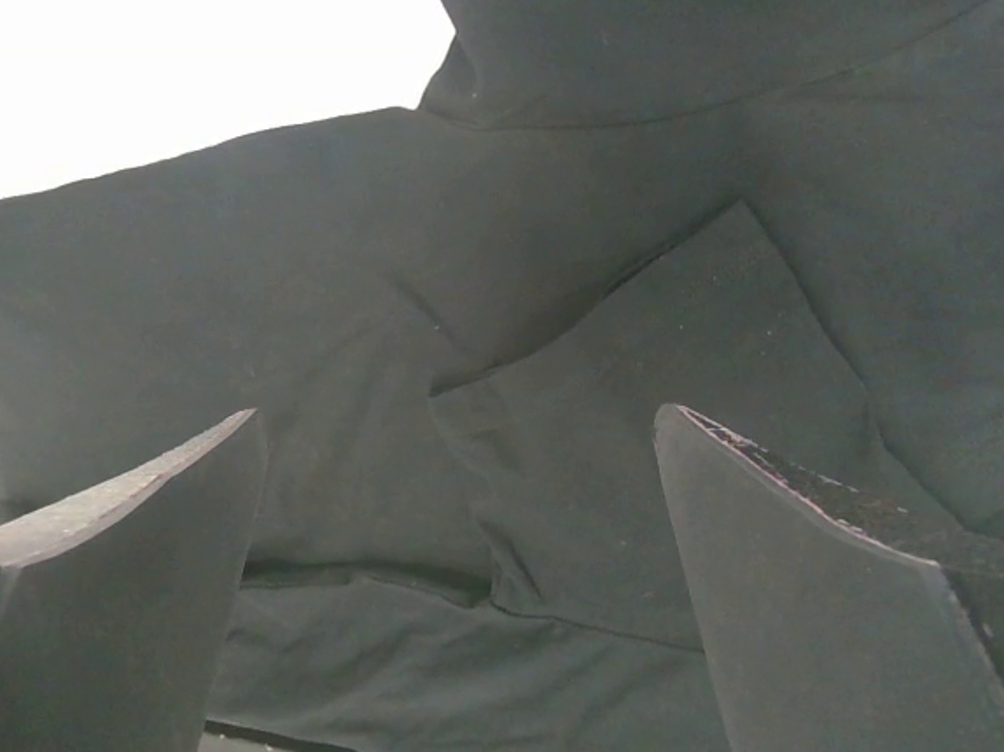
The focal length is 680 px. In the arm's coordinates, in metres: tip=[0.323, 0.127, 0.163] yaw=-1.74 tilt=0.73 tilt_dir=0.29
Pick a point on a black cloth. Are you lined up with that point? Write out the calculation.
Black cloth: pixel (702, 170)
Going straight down, the gripper lands at: (592, 305)
Gap right in the image ≈ 0.039 m
Gap up in the image ≈ 0.053 m
Image right, in the arm's axes = (cos(yaw), sin(yaw)) = (cos(-1.74), sin(-1.74)) = (-0.168, -0.986)
Image up, in the arm's axes = (-sin(yaw), cos(yaw)) = (0.986, -0.168)
Move = gap right × image right + gap up × image up = 0.039 × (-0.168, -0.986) + 0.053 × (0.986, -0.168) = (0.046, -0.047) m
Goal = tip + move = (0.323, 0.127) + (0.046, -0.047) = (0.369, 0.080) m
Length of the move = √(0.046² + (-0.047)²) = 0.066 m
Lined up (within 0.02 m)? 0.066 ≥ 0.02, so no
